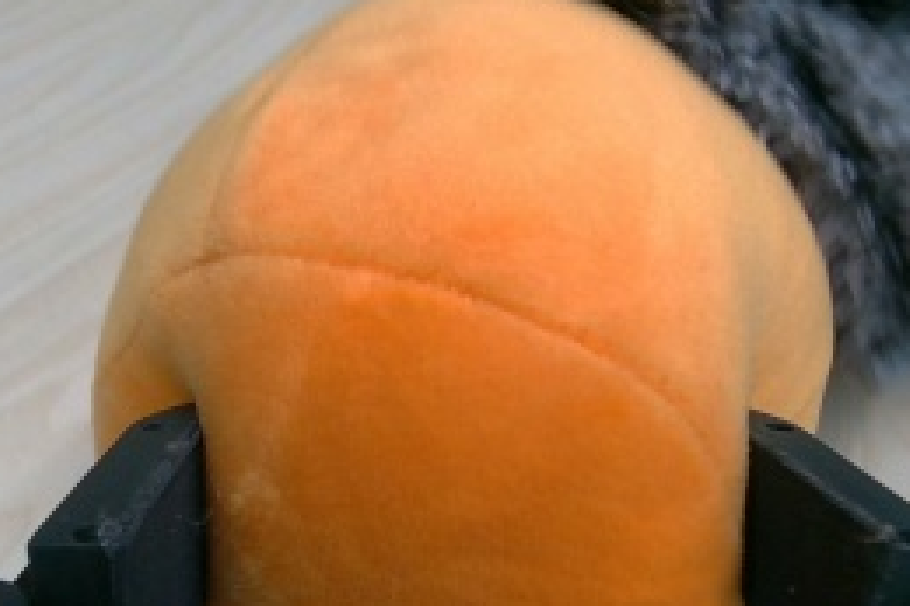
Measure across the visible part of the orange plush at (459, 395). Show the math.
True span ~ 8.3 cm
Edges: (98, 361), (742, 423)
Apparent span = sqrt((742 - 98)**2 + (423 - 361)**2) = 647 px
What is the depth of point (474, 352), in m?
0.072
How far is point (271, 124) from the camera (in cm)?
8.5
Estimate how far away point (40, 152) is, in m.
0.254
